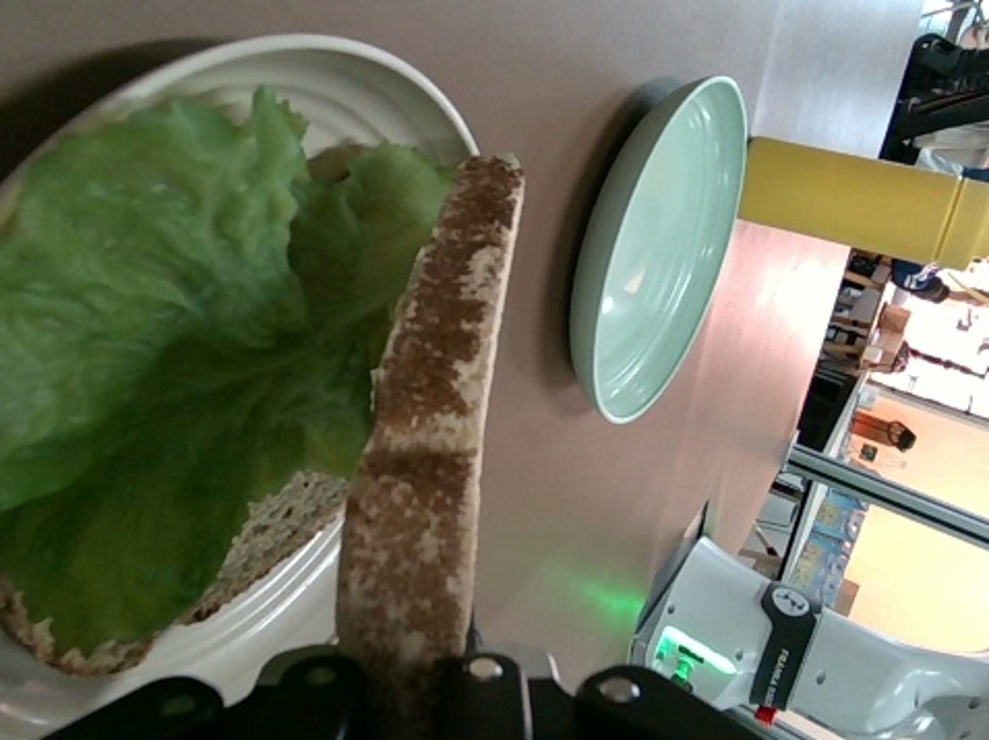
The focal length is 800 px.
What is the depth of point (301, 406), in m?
0.187
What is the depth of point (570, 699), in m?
0.116
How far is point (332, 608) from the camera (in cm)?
27.3
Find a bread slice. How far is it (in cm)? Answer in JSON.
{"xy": [414, 490], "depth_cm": 11.8}
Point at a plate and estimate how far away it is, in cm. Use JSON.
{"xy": [667, 201], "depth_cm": 47.7}
